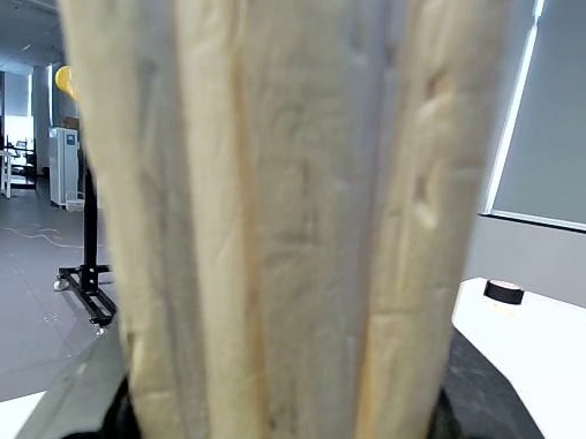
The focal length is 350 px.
Let me know the depth of the spot at <466, 44>. I need it in centimeters. Roughly is fine. Digits only.
=> 4
7.7 centimetres — is the spot at <242, 72> closer than that to the camera? True or false?
=> true
is the spot at <478, 52> closer than 9 centimetres to the camera
True or false?
=> true
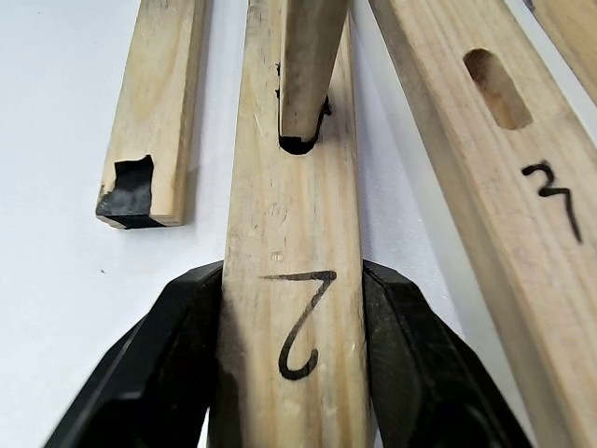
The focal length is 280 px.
Let me know the depth of the spot at <329, 182>. I need it in centimeters. Roughly is fine. Digits only.
=> 9
17 centimetres — is the spot at <339, 326> closer than that to the camera? True or false?
=> true
is the spot at <479, 275> closer than 16 centimetres to the camera
True or false?
=> true
